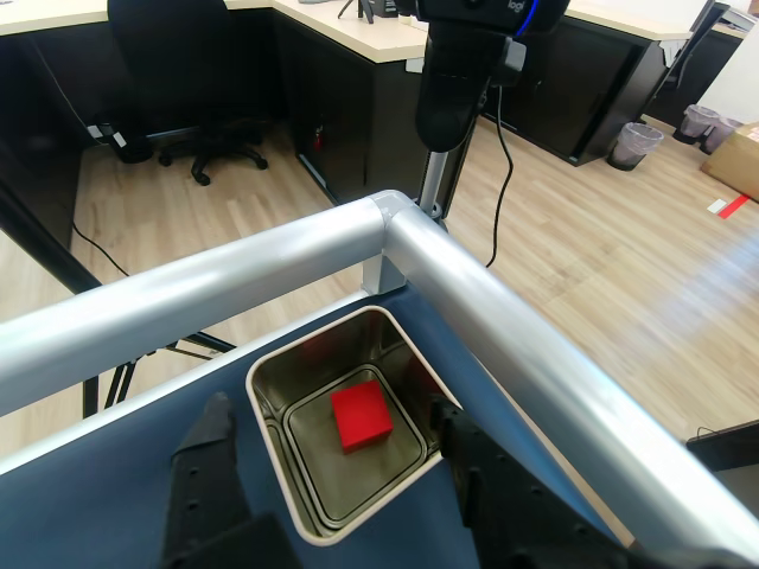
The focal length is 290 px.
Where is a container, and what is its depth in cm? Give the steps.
Pixel: (638, 141)
Edges: (618, 140), (646, 154)
Apparent span = √((646 - 618)² + (154 - 140)²) = 31 px
Real span ≈ 16.0 cm
Distance from the camera = focal length · real span / apparent span = 290 · 16.0 / 31 = 149.7 cm
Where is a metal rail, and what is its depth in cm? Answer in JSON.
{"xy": [662, 494], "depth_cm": 10.2}
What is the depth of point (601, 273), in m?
1.167
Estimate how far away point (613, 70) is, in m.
1.366
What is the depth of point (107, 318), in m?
0.143
